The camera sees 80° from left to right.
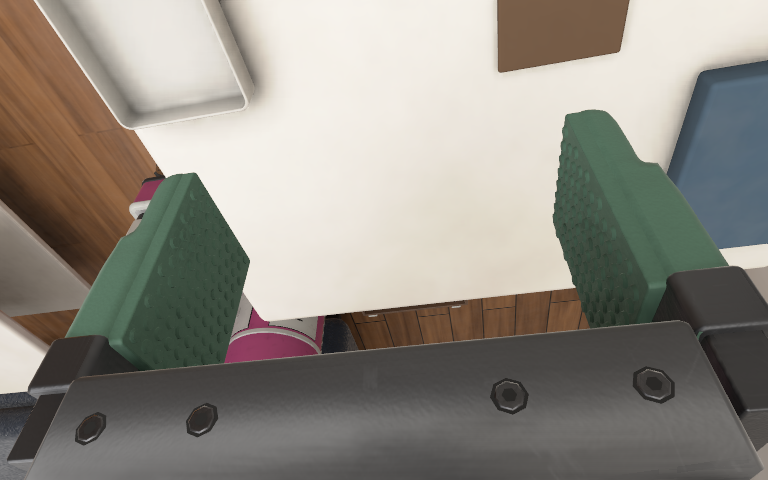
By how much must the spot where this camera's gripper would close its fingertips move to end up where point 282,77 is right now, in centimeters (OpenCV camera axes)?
(-8.9, -13.0, 27.3)

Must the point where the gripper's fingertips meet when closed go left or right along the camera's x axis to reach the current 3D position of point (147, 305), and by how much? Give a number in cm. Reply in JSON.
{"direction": "left", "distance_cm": 5.0}

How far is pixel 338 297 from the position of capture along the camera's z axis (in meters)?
0.637

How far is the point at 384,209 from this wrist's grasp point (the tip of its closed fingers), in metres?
0.387

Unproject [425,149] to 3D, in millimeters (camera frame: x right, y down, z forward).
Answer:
(41, -90, 459)

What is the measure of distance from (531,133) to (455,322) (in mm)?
1673

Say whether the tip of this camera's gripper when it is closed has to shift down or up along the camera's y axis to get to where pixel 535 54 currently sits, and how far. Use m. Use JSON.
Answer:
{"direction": "up", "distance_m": 0.142}

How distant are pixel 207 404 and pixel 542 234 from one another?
526 mm

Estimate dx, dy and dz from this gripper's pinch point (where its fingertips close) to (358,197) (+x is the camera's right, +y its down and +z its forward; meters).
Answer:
(-0.028, -0.034, 0.374)

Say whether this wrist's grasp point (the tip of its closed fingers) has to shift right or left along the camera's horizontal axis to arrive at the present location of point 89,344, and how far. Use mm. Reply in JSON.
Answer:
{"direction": "left", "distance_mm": 55}

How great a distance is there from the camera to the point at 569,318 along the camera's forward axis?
2.021 meters

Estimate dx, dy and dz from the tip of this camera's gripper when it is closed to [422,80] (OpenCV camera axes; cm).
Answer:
(3.4, -12.8, 27.5)

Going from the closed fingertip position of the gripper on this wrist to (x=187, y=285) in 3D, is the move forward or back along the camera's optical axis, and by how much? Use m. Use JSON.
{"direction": "back", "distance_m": 0.018}

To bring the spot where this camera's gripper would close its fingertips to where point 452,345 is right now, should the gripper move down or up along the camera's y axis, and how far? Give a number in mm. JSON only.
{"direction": "down", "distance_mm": 27}

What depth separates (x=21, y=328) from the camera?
126.9 cm

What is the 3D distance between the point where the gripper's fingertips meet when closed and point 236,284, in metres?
0.051

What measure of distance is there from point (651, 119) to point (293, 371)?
0.471 meters

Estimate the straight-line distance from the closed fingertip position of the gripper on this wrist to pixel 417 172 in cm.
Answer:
35.6

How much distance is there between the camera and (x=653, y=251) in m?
0.080

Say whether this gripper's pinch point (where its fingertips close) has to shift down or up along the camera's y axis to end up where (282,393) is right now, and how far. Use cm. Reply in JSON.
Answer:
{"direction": "down", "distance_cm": 3.4}
